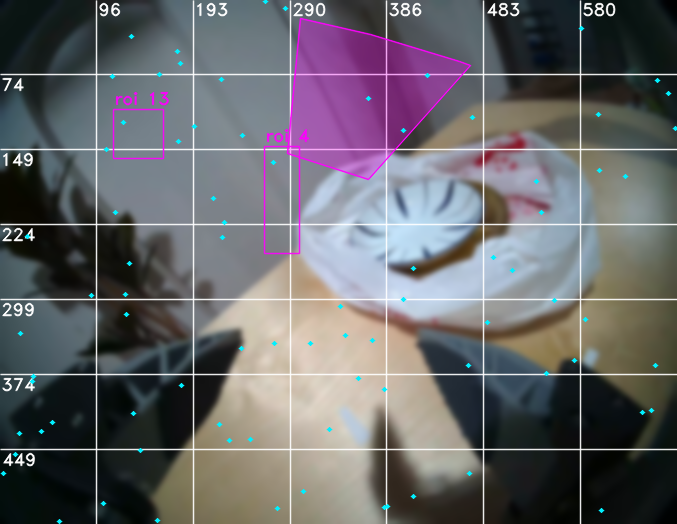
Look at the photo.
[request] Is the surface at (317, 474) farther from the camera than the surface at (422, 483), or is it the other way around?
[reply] The surface at (317, 474)
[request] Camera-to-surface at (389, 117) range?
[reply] 1.98 m
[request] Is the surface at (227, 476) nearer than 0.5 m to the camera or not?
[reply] Yes
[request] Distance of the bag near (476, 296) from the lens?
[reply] 0.20 m
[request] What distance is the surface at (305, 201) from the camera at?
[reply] 1.68 m
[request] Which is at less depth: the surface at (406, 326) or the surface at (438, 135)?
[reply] The surface at (406, 326)
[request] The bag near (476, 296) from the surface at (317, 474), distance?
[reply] 0.22 m
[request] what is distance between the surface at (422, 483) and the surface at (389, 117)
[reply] 2.27 m
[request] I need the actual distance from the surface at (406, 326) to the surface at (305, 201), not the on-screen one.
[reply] 1.48 m
